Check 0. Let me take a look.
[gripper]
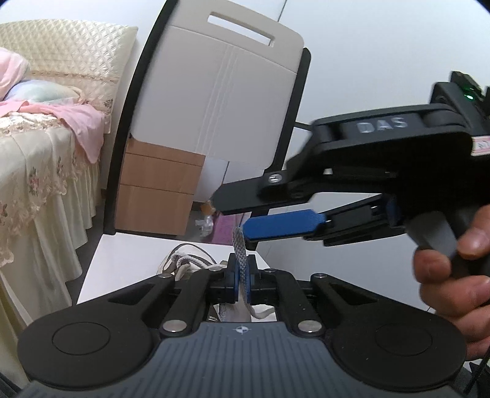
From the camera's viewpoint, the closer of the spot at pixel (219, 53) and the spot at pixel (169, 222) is the spot at pixel (219, 53).
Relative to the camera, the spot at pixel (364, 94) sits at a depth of 68.7 cm.
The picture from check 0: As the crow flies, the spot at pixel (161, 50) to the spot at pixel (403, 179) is 43.0 cm.
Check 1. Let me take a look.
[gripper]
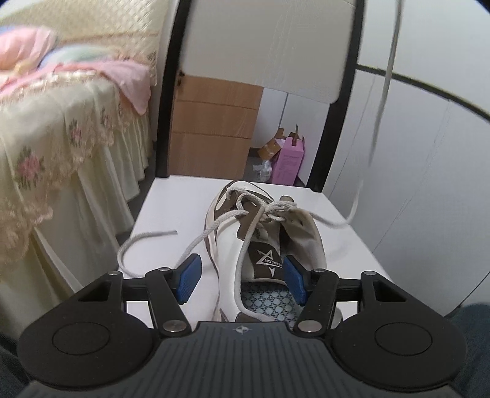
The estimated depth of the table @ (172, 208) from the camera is 33.6 cm.
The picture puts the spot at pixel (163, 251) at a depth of 26.0 cm.
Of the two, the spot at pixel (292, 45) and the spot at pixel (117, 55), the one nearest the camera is the spot at pixel (292, 45).
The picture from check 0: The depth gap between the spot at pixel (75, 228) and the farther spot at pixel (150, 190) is 40.8 cm.
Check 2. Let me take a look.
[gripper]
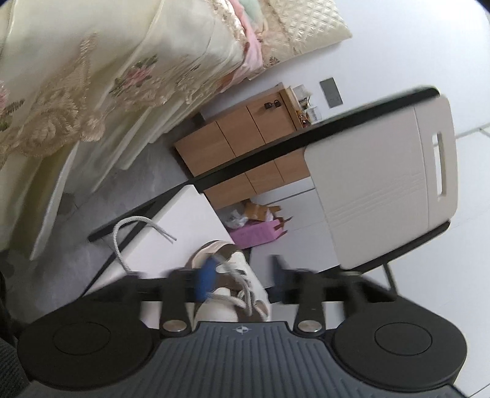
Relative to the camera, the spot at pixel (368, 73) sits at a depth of 102.7 cm.
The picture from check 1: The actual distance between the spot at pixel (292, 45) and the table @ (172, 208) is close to 34.8 cm.
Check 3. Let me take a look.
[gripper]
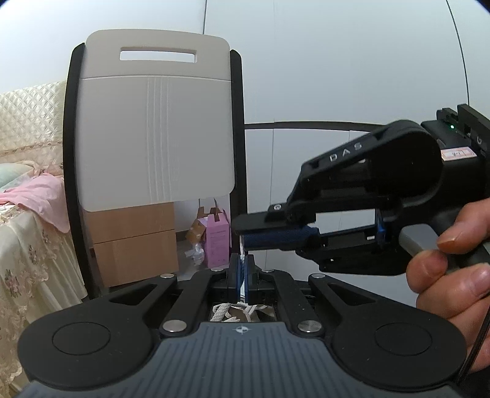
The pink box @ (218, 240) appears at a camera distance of 122.2 cm.
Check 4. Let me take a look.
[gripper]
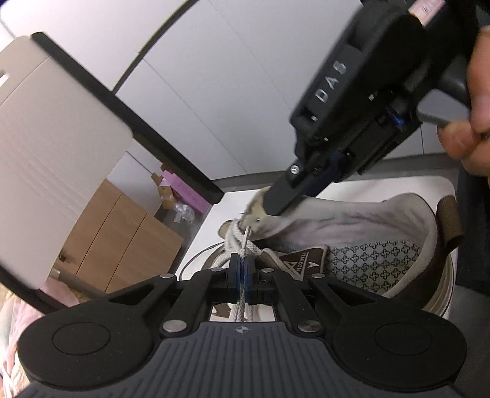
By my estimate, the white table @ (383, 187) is 21.5 cm from the camera.
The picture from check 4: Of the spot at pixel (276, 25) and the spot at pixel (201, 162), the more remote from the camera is the spot at pixel (201, 162).
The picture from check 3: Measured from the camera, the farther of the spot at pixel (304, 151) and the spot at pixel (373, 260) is the spot at pixel (304, 151).
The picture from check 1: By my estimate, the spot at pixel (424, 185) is 52.0 cm from the camera.
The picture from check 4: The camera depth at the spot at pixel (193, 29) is 47.9 cm.
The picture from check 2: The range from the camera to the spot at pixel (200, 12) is 18.3 cm.
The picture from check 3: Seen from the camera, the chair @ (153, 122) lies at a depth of 36.1 cm.
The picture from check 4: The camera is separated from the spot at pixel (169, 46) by 55.3 cm.
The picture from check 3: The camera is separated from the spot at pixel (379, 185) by 10.8 cm.
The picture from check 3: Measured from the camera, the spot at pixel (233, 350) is 5.0 cm away.
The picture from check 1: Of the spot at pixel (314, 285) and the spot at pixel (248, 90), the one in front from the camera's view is the spot at pixel (314, 285).
